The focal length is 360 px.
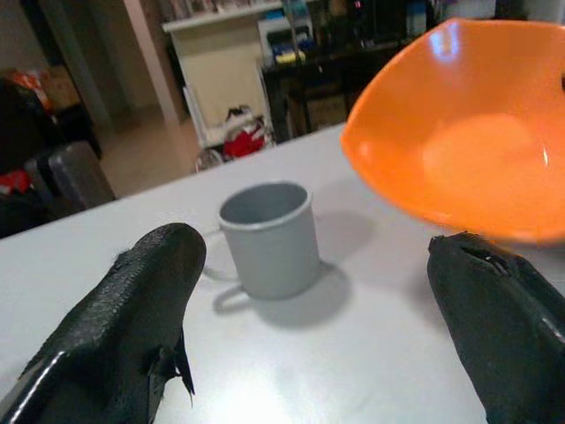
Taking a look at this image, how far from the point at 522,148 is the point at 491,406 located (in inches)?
10.33

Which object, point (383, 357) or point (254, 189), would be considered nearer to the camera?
point (383, 357)

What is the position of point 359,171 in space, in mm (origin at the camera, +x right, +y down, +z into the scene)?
(53, -29, 257)

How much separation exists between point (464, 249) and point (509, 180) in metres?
0.226

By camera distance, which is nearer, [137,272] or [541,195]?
[137,272]

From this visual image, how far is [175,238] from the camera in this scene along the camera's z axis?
3.24 inches

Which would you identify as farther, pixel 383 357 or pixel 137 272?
pixel 383 357

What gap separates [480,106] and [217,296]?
28.6cm

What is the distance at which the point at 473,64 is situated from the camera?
0.986ft

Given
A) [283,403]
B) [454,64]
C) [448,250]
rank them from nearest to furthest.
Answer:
[448,250] → [283,403] → [454,64]

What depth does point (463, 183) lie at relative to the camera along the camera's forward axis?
28.0 cm

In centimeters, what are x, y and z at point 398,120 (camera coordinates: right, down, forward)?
(9.6, -7.8, 30.6)

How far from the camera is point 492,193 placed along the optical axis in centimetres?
26.4

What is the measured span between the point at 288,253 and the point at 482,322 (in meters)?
0.224

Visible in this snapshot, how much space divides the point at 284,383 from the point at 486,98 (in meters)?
0.279

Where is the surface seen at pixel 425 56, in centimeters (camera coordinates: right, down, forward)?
(12.0, -13.4, 30.6)

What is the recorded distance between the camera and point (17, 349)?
33.1 centimetres

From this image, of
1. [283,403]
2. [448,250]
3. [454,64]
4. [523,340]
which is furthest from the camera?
[454,64]

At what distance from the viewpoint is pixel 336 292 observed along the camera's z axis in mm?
316

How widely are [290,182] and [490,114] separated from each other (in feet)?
0.586

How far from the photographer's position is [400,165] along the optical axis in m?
0.291

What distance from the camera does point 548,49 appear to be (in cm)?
26.9

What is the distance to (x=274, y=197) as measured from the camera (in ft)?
1.146
